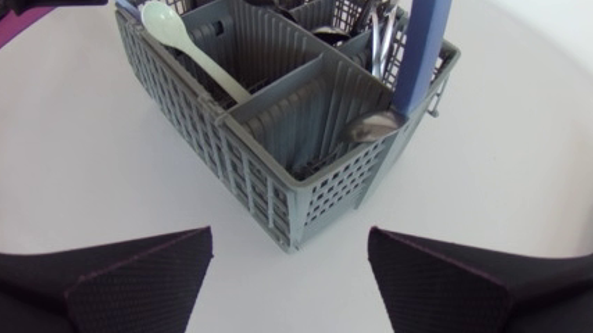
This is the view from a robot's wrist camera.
<question>What is the depth value of the spot at (70, 114) (inches)?</question>
<answer>Roughly 11.2 in.</answer>
<question>Depth estimate for the spot at (59, 147), please. [inches]</question>
<answer>Roughly 10.3 in.</answer>
<question>How far away from the viewer does the spot at (447, 208) sit (inches)?</question>
<answer>Roughly 9.9 in.</answer>
<question>Does the spot at (461, 14) appear deeper in the image than the spot at (239, 27)?</question>
<answer>Yes.</answer>
<question>What's the range from the camera to the spot at (136, 85) (inches)?</question>
<answer>Roughly 12.2 in.</answer>
<question>How far apart are the spot at (461, 14) and the spot at (59, 147) in real space, point to point (inches)?</question>
<answer>Roughly 23.7 in.</answer>
